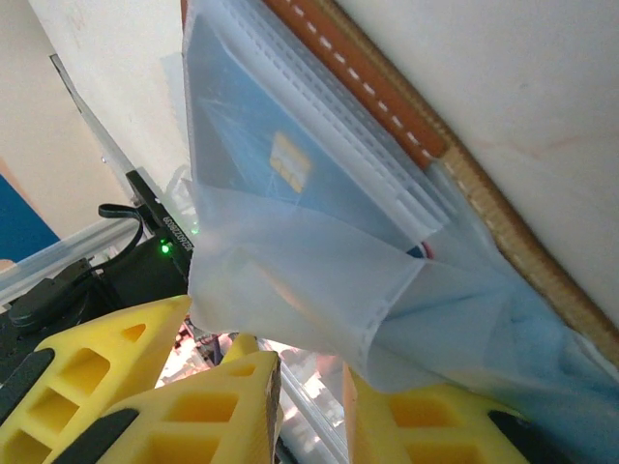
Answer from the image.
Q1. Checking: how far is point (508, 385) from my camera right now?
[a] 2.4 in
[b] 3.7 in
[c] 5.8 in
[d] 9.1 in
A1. a

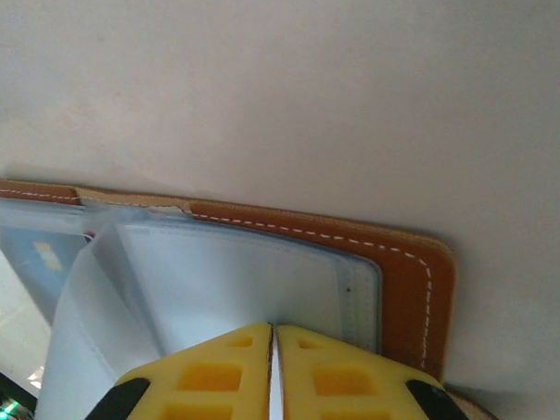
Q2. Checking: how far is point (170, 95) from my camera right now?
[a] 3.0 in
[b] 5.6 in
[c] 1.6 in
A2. a

